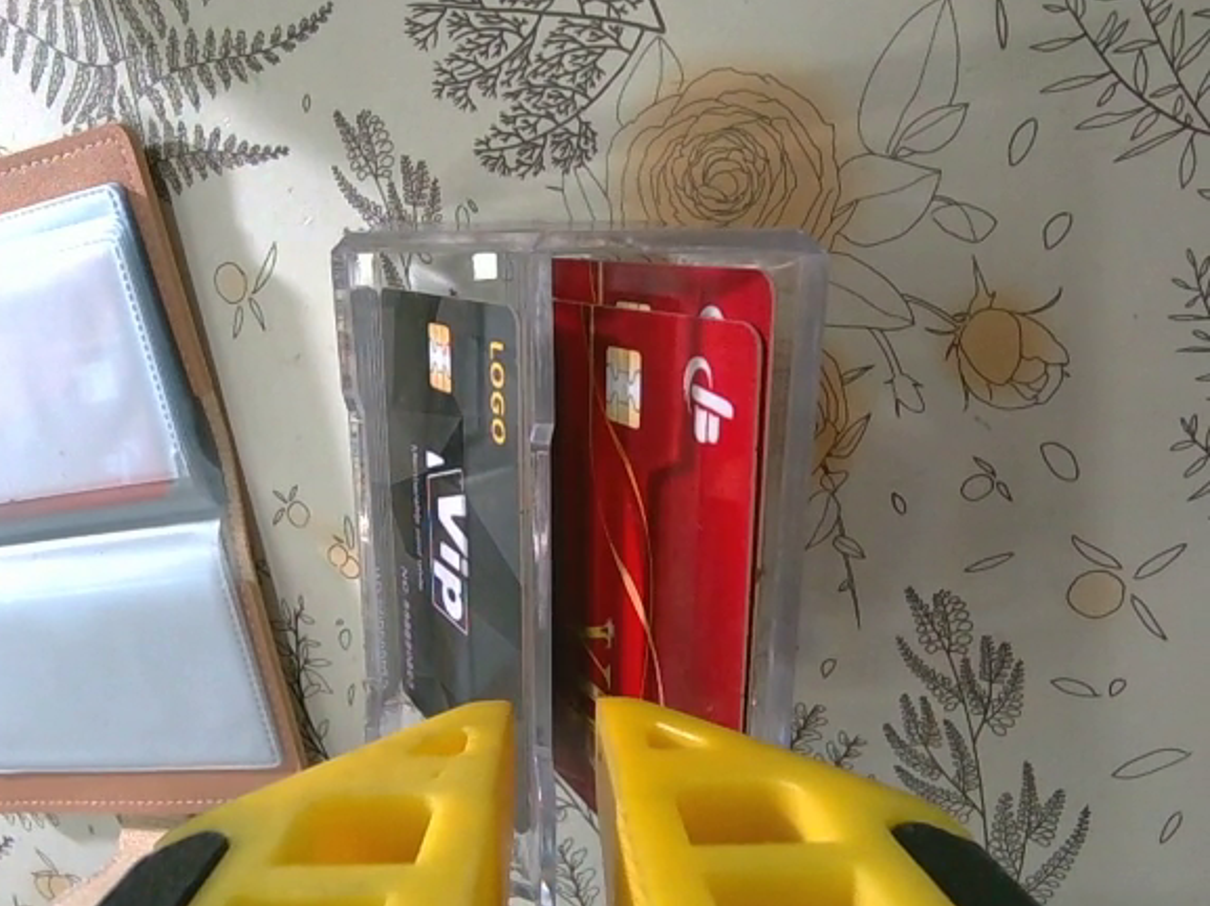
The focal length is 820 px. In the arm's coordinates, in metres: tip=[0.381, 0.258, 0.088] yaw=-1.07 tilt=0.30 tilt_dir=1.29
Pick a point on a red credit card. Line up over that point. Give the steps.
Red credit card: at (657, 389)
Going straight down, the gripper lands at: (594, 623)
Offset right in the picture ≈ 0.009 m
Offset up in the picture ≈ 0.035 m
Picture right, in the arm's axes = (cos(yaw), sin(yaw)) = (cos(-1.07), sin(-1.07)) = (0.480, -0.877)
Picture up, in the arm's axes = (-sin(yaw), cos(yaw)) = (0.877, 0.480)
Move = offset right · picture right + offset up · picture up = 0.009 · (0.480, -0.877) + 0.035 · (0.877, 0.480) = (0.035, 0.009) m
Target = tip + move = (0.381, 0.258) + (0.035, 0.009) = (0.416, 0.267) m
Length of the move = √(0.035² + 0.009²) = 0.036 m
Lined up to begin with (within 0.02 m)? 0.036 ≥ 0.02, so no
